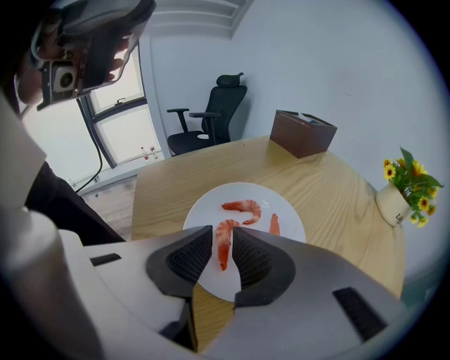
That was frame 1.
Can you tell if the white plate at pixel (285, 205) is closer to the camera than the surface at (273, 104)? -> Yes
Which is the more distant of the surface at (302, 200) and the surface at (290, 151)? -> The surface at (290, 151)
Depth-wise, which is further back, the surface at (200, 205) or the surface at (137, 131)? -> The surface at (137, 131)
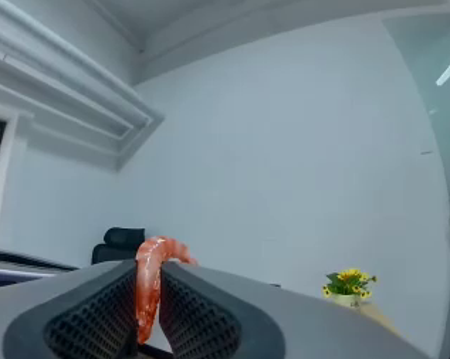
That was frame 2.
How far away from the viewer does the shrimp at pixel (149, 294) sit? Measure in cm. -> Approx. 10cm
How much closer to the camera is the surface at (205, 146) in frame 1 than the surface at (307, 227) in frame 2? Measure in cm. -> 38cm
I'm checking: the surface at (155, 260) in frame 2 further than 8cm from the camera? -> Yes
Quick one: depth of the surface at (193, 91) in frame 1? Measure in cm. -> Approx. 105cm
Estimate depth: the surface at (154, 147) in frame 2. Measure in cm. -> Approx. 176cm
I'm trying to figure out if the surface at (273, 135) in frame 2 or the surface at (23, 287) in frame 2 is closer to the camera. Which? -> The surface at (23, 287) in frame 2
